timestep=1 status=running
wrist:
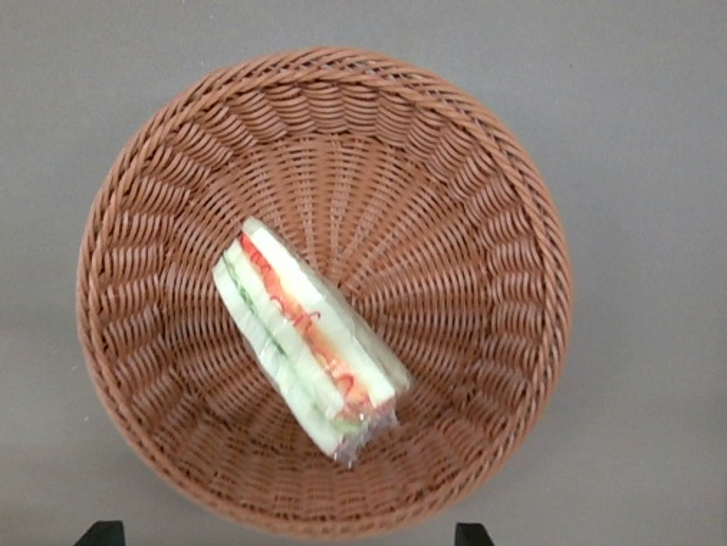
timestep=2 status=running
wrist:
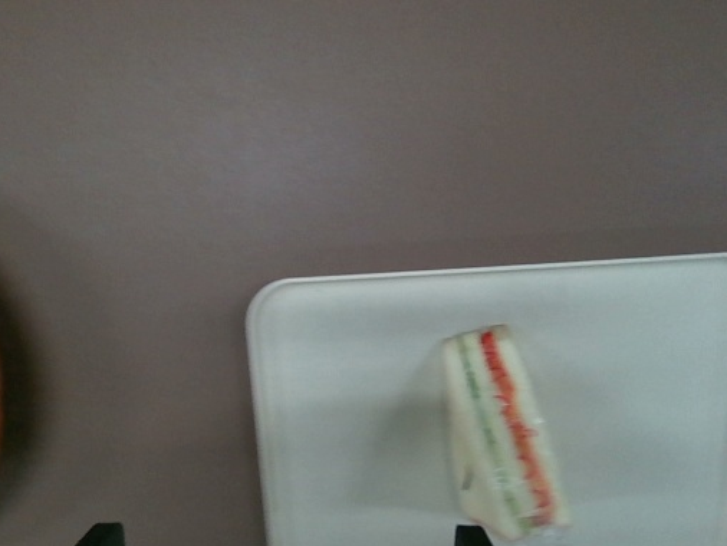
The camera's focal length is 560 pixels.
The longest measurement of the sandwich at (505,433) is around 0.146 m.
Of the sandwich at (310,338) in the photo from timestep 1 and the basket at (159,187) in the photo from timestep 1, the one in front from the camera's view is the sandwich.
